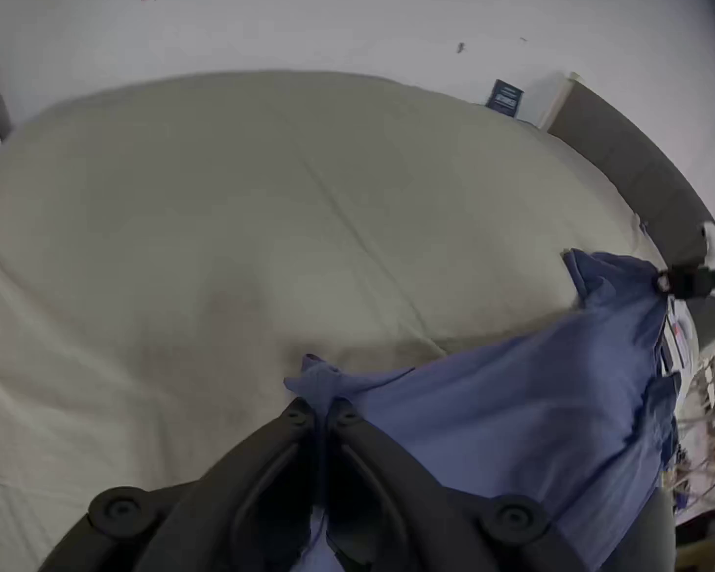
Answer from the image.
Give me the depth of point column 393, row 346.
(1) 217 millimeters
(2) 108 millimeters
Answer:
1
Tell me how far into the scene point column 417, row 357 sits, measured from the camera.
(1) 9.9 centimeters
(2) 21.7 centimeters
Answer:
2
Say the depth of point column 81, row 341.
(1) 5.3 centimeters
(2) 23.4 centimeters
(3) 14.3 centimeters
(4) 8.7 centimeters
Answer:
3
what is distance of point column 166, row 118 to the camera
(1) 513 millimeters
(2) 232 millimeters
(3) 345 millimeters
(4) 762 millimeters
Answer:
3
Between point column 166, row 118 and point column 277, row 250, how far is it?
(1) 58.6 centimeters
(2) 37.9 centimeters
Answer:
2
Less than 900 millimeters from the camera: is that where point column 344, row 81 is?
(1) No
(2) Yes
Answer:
2
